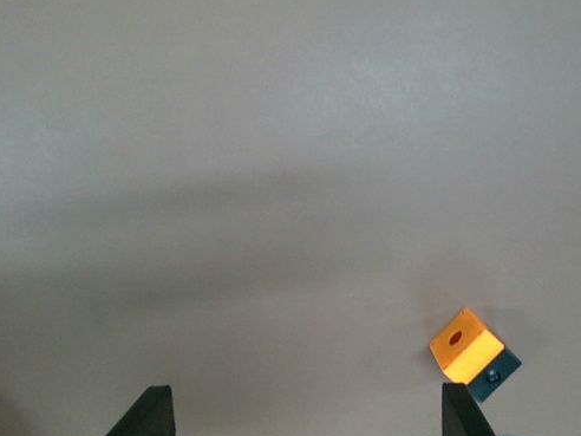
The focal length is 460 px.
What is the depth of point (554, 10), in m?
0.530
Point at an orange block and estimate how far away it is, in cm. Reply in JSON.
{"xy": [465, 346], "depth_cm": 53.3}
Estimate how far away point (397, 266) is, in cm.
58.3
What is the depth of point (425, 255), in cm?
58.2
